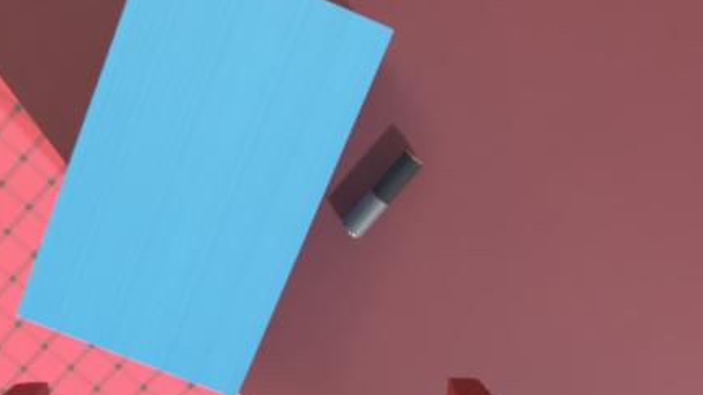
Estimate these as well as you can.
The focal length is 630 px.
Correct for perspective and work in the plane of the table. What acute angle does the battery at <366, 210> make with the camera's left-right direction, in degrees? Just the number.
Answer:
49
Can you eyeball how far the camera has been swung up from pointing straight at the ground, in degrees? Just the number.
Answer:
14
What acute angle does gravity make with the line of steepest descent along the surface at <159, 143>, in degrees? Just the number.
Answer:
90
